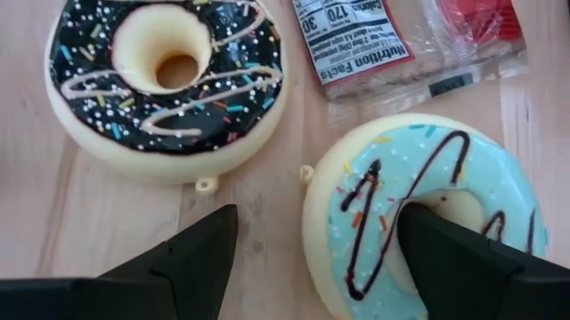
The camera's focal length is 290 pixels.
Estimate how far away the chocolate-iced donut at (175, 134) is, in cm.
9.1
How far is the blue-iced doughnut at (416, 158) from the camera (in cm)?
10.2
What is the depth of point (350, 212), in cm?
9.4
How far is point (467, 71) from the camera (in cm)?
13.0
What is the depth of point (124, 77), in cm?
9.1
